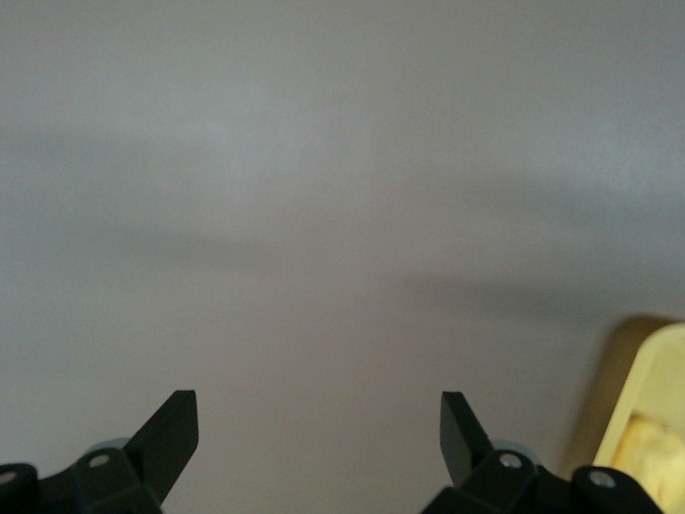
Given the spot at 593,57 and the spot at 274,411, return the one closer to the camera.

The spot at 593,57.

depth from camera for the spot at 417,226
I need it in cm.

Roughly 39.5 cm.

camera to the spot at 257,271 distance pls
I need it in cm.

Roughly 42.8 cm.

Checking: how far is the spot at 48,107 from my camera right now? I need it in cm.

Roughly 42.5 cm.

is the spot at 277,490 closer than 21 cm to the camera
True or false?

False.

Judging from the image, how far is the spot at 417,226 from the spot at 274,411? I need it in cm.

Roughly 25.6 cm.

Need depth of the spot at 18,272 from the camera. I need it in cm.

Roughly 47.2 cm.

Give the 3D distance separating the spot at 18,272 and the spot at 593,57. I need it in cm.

Roughly 62.4 cm.

